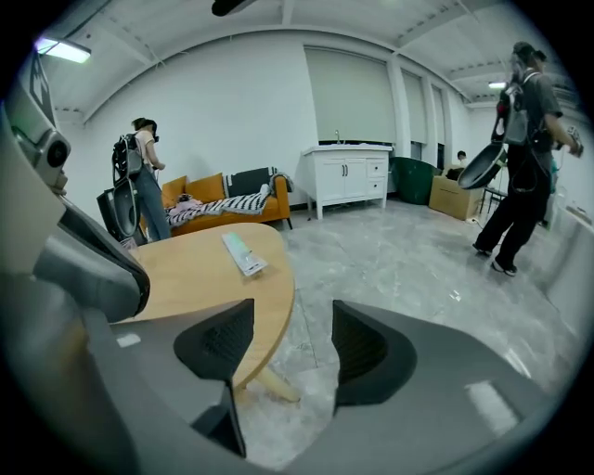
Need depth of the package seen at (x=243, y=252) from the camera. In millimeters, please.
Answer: About 295 mm
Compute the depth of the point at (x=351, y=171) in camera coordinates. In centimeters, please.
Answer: About 143.3 cm
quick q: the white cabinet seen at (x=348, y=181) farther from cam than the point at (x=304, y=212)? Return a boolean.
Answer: False
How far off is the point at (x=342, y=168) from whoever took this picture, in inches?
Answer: About 55.5 in
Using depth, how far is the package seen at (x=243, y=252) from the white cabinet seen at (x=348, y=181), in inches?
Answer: About 60.1 in
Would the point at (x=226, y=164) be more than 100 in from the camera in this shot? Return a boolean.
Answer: False
